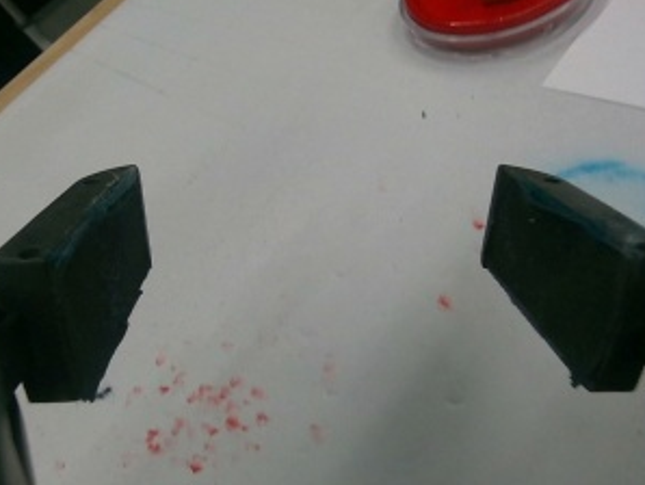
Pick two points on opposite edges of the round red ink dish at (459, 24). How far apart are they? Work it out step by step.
Real size: about 7.1 cm
Edge pixels: (401, 8), (583, 8)
Apparent size = 583 - 401 = 182 px
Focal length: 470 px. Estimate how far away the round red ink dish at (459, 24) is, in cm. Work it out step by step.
Depth = focal length * real size / apparent size = 470 * 7.1 / 182 = 18.3 cm
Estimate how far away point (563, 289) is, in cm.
8.3
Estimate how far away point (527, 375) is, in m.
0.124
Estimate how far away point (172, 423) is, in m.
0.156
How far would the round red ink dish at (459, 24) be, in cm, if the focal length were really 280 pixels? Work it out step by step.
Depth = focal length * real size / apparent size = 280 * 7.1 / 182 = 10.9 cm
